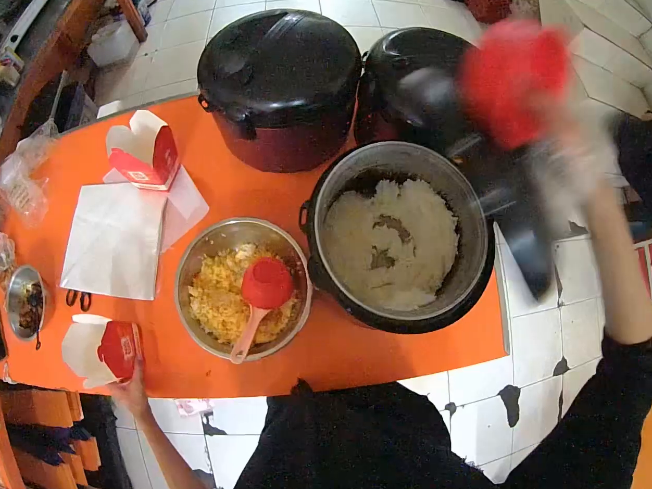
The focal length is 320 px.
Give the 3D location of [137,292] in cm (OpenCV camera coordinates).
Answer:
(-37.1, 8.9, 54.8)

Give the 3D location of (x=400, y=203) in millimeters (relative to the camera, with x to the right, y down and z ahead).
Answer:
(124, -69, 519)

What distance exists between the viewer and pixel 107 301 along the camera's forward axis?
536 mm

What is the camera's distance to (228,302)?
20.77 inches

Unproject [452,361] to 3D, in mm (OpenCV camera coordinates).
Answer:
(251, 228, 569)

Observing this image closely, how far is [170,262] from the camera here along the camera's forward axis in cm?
56.9

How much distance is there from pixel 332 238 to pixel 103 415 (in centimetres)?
151.6

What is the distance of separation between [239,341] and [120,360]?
214 mm

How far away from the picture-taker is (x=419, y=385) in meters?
1.355

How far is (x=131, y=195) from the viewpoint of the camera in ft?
1.932

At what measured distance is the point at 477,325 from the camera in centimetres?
57.0

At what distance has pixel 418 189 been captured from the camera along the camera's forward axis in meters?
0.517

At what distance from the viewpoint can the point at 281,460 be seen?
0.921 feet

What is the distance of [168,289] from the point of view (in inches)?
21.94
